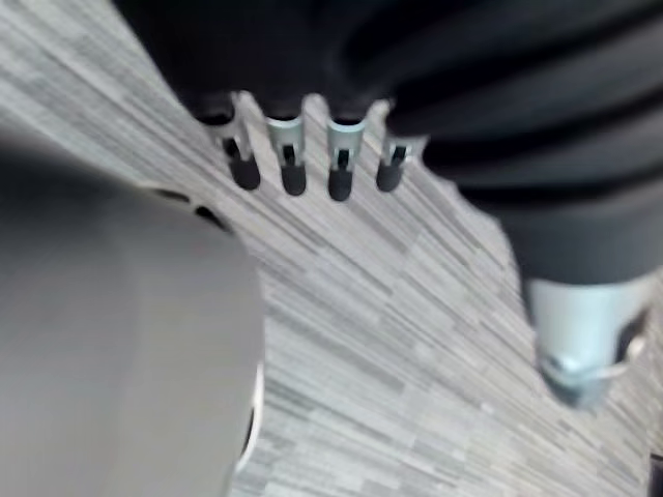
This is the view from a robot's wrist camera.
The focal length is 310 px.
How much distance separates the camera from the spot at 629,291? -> Close to 13 cm.
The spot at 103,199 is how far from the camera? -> About 13 cm from the camera.
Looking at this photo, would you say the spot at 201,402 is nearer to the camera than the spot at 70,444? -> no
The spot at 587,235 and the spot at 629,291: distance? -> Straight line: 5 cm.
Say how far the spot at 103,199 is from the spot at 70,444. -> Looks like 9 cm.
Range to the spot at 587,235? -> 10 cm.
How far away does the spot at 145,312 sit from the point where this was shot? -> Around 12 cm.
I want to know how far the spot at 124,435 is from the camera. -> It's about 11 cm away.
